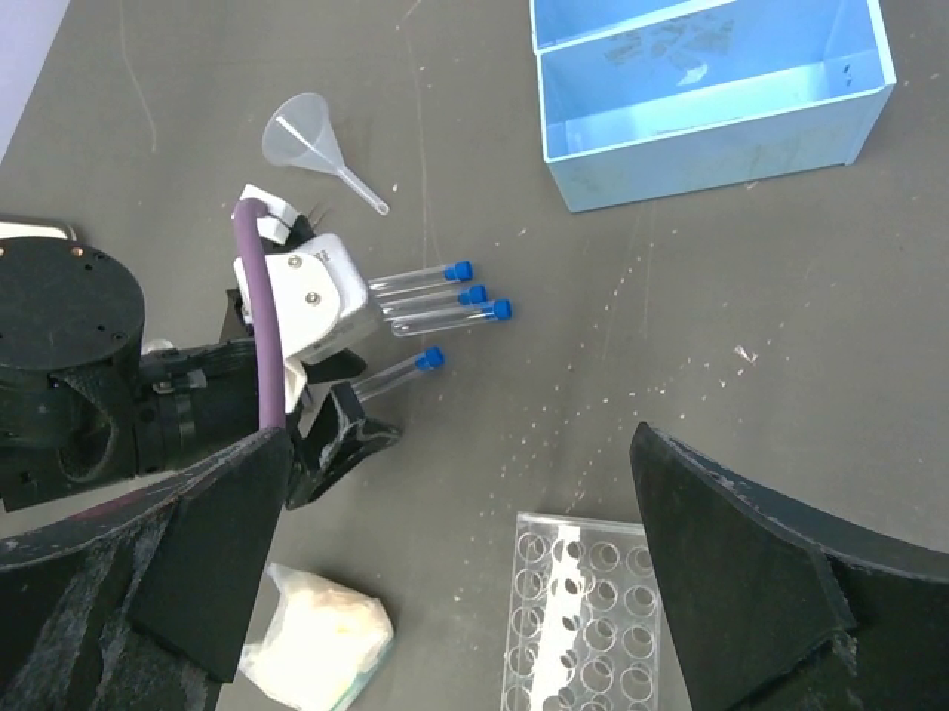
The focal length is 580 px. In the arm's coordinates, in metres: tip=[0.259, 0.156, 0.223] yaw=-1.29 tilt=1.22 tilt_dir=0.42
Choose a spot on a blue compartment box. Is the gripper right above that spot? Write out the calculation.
Blue compartment box: at (663, 102)
Spot straight below the gripper: (591, 504)
Gap right in the picture ≈ 0.067 m
Gap up in the picture ≈ 0.252 m
Picture right, in the arm's axes = (cos(yaw), sin(yaw)) = (cos(-1.29), sin(-1.29)) = (0.277, -0.961)
Picture up, in the arm's axes = (-sin(yaw), cos(yaw)) = (0.961, 0.277)
Move = gap right * picture right + gap up * picture up = 0.067 * (0.277, -0.961) + 0.252 * (0.961, 0.277) = (0.261, 0.005) m
New position = tip + move = (0.259, 0.156) + (0.261, 0.005) = (0.520, 0.161) m
Length of the move = sqrt(0.261^2 + 0.005^2) = 0.261 m
Lined up (within 0.02 m)? 0.261 >= 0.02, so no
